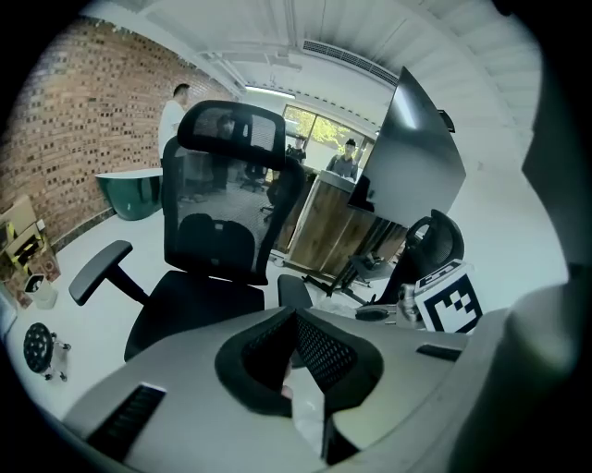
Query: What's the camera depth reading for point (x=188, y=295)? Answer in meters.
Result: 0.48
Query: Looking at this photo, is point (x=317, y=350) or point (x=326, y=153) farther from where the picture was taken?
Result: point (x=326, y=153)
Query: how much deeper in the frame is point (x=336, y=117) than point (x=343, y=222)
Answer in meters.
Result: 1.39
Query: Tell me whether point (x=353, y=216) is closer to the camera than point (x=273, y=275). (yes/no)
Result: yes
